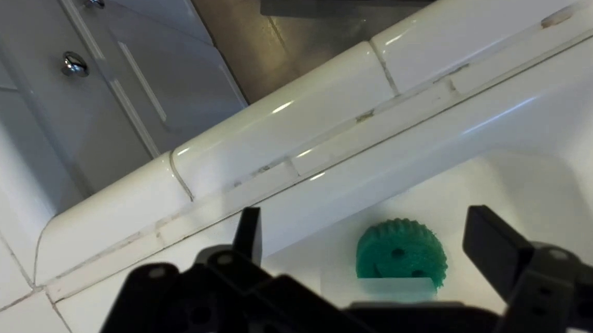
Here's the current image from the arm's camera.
Could you estimate how far the spot at pixel (34, 212) is from the camera? I need it in cm.
Answer:
29.7 centimetres
Guess how far the spot at pixel (398, 184) is from the lens. I need it in cm.
Answer:
25.1 centimetres
Estimate how far from the lens the spot at pixel (127, 291) is. I need it in cm.
Answer:
9.9 centimetres
Tell me which of the spot at pixel (358, 29) and the spot at pixel (528, 120) is more distant from the lens.
Answer:
the spot at pixel (358, 29)
Which of the spot at pixel (4, 283) or the spot at pixel (385, 190) is the shorter distance from the camera?
Answer:
the spot at pixel (385, 190)
What distance is there between the spot at pixel (398, 184) and the spot at pixel (385, 190)? I need it in cm.
Answer:
1.0 centimetres
